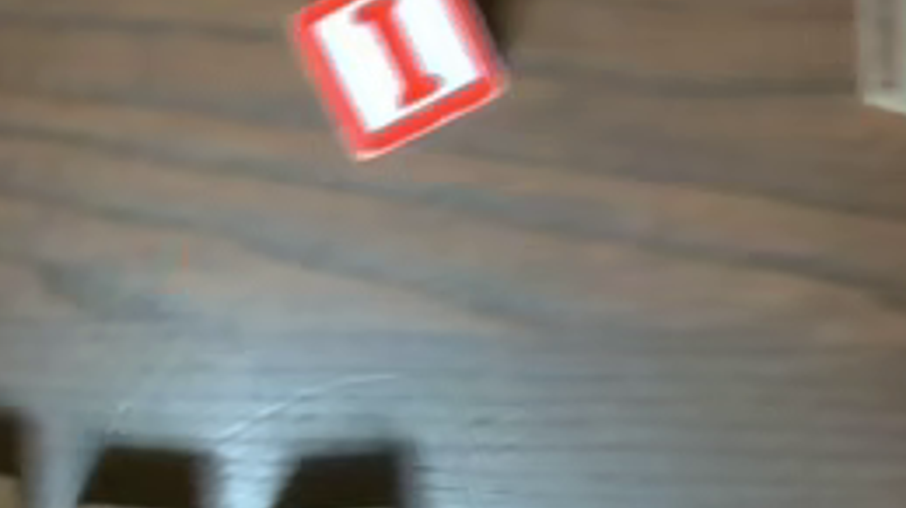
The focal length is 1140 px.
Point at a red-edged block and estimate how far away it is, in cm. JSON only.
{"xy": [393, 40], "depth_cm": 20.4}
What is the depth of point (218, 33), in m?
0.235
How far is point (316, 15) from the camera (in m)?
0.204
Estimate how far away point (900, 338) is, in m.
0.240
